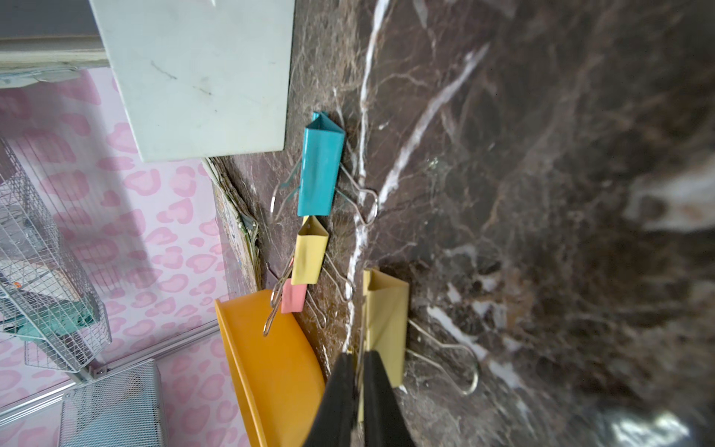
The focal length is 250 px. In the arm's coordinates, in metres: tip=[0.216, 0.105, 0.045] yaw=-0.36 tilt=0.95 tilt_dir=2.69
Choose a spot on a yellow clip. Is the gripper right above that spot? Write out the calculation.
Yellow clip: pixel (311, 239)
Where the gripper would land: (423, 322)
Error right in the image ≈ -0.080 m
Error up in the image ≈ 0.013 m
Image right, in the arm's axes = (cos(yaw), sin(yaw)) = (cos(-0.36), sin(-0.36)) = (0.936, -0.352)
Image up, in the arm's axes = (-sin(yaw), cos(yaw)) = (0.352, 0.936)
Move = error right × image right + error up × image up = -0.080 × (0.936, -0.352) + 0.013 × (0.352, 0.936) = (-0.070, 0.040) m
Target = tip + move = (0.216, 0.105) + (-0.070, 0.040) = (0.146, 0.145) m
Length of the move = √((-0.070)² + 0.040²) = 0.081 m
Lined up (within 0.02 m)? 0.081 ≥ 0.02, so no
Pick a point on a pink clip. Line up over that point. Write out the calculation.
Pink clip: pixel (294, 292)
Where the gripper would land: (423, 322)
Error right in the image ≈ -0.120 m
Error up in the image ≈ -0.050 m, after correcting for the viewing angle (in raw pixels, the point is above the landing spot)
Image right, in the arm's axes = (cos(yaw), sin(yaw)) = (cos(-0.36), sin(-0.36)) = (0.936, -0.352)
Image up, in the arm's axes = (-sin(yaw), cos(yaw)) = (0.352, 0.936)
Move = error right × image right + error up × image up = -0.120 × (0.936, -0.352) + (-0.050) × (0.352, 0.936) = (-0.130, -0.005) m
Target = tip + move = (0.216, 0.105) + (-0.130, -0.005) = (0.086, 0.100) m
Length of the move = √((-0.130)² + (-0.005)²) = 0.130 m
Lined up before moving (within 0.02 m)? 0.130 ≥ 0.02, so no
